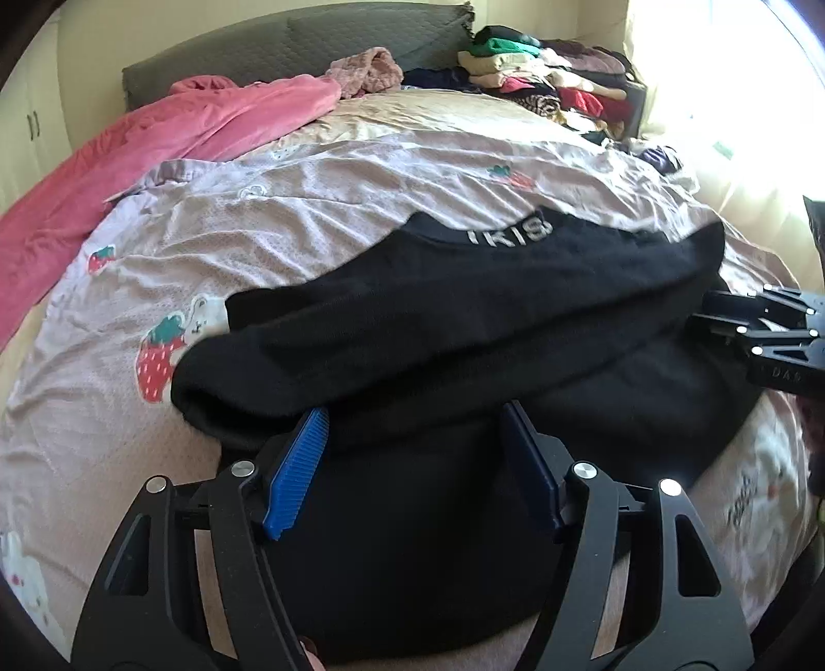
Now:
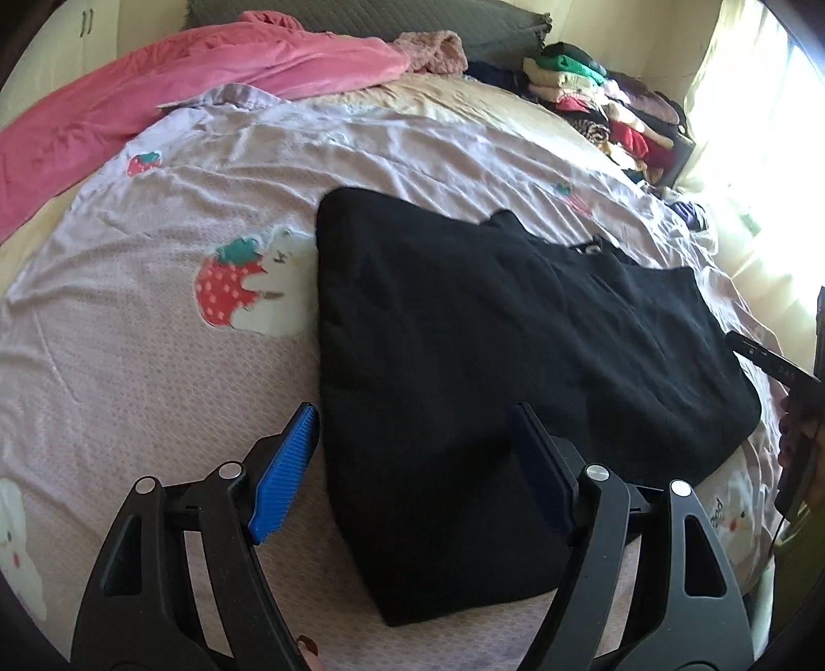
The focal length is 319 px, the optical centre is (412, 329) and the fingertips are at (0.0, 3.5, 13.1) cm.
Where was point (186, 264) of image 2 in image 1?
[130, 351]
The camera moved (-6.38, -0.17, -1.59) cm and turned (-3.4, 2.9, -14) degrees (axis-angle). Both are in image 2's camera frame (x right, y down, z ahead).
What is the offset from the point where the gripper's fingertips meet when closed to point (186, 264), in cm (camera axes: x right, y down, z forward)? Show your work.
In image 1: (130, 351)
Lens distortion: too large to triangulate
Depth ≈ 17.0 cm
Right of the camera ≈ -15.0 cm
Down from the camera ≈ -4.3 cm
From the fingertips = (right, down, depth) - fingertips = (-15.0, -4.3, 17.0) - (0.0, 3.5, 13.1) = (-15.0, -7.8, 3.9) cm
Between the fingers? no
